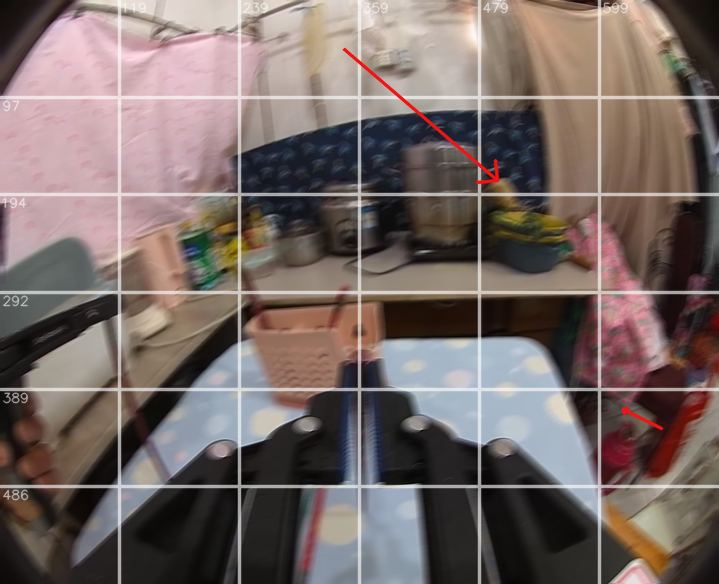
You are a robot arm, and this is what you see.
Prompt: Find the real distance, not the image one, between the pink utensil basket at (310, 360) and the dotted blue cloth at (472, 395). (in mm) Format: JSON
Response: {"answer_mm": 248}

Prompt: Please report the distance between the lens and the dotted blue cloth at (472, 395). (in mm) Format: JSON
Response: {"answer_mm": 386}

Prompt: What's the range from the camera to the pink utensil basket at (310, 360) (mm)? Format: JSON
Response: {"answer_mm": 370}

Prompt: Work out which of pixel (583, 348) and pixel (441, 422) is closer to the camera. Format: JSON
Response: {"answer": "pixel (441, 422)"}

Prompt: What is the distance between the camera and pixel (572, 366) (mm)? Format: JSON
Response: {"answer_mm": 748}

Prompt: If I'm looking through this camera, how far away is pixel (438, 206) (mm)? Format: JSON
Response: {"answer_mm": 765}

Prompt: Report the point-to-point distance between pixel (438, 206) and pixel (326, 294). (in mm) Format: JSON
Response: {"answer_mm": 413}

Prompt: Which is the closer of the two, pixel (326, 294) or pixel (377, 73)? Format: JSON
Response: {"answer": "pixel (326, 294)"}

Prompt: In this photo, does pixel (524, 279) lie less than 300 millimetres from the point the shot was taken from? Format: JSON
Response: {"answer": false}

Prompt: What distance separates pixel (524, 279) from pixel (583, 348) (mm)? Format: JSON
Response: {"answer_mm": 367}

